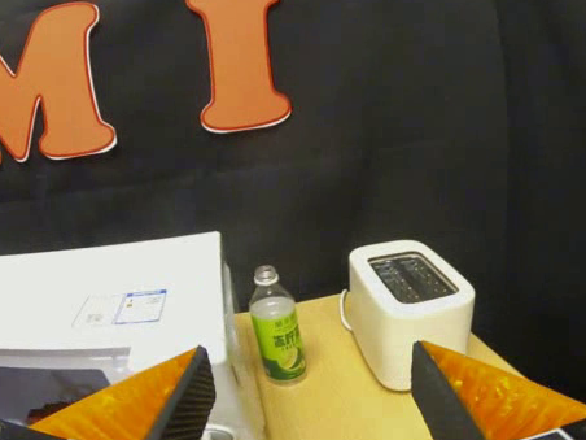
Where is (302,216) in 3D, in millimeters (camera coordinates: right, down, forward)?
(19, -8, 809)

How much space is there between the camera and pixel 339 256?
2.816ft

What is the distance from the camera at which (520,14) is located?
69.8 cm

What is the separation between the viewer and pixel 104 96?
64.2 centimetres

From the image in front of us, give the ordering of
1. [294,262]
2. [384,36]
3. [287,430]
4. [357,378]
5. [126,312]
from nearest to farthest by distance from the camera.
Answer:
[126,312] < [287,430] < [357,378] < [384,36] < [294,262]

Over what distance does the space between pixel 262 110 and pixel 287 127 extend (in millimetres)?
58

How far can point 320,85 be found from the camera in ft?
2.388

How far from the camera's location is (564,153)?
71.0 cm

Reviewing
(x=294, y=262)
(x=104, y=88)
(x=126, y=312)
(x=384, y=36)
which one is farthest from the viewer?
(x=294, y=262)

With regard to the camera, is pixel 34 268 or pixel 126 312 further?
pixel 34 268

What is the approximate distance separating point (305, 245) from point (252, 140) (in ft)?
0.860

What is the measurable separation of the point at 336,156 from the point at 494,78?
16.95 inches

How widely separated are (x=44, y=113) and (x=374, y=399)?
744 mm

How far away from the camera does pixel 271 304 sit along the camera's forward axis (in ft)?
1.705

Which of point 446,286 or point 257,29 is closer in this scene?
point 446,286

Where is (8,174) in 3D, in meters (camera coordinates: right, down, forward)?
(-0.540, -0.077, 0.645)

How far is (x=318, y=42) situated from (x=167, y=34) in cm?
27.8

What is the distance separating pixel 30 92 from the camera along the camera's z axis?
0.600 meters

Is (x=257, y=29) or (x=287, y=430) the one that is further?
(x=257, y=29)

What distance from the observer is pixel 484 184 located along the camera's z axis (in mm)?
886

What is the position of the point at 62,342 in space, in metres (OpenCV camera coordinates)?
(-0.208, 0.133, 0.322)

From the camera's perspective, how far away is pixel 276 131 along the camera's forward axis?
0.740 metres

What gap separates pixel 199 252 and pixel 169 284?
90mm
